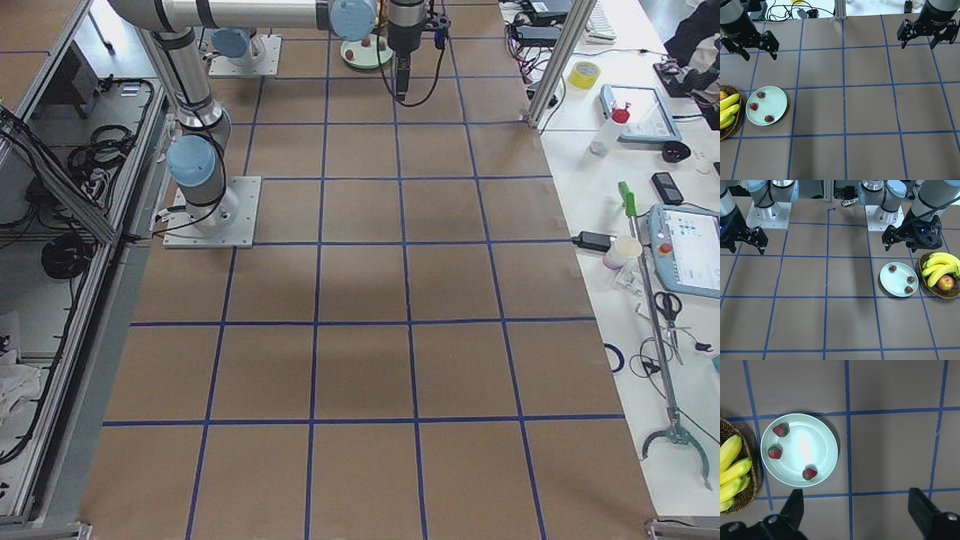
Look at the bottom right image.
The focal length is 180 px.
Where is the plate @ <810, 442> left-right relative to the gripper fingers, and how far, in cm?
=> 10.5 to the left
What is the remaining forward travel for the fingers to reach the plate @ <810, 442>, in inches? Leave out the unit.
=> 12.1
